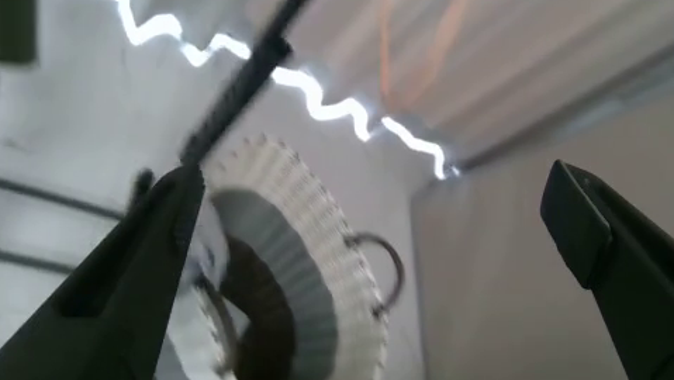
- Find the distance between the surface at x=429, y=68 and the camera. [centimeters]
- 137.2cm.
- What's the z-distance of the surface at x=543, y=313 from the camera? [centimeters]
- 118.7cm.
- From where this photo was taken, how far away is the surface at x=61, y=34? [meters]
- 1.102m.
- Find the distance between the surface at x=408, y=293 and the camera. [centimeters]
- 146.6cm.
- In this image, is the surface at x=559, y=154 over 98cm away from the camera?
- Yes.
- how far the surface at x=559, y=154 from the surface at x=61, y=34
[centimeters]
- 136.2cm.
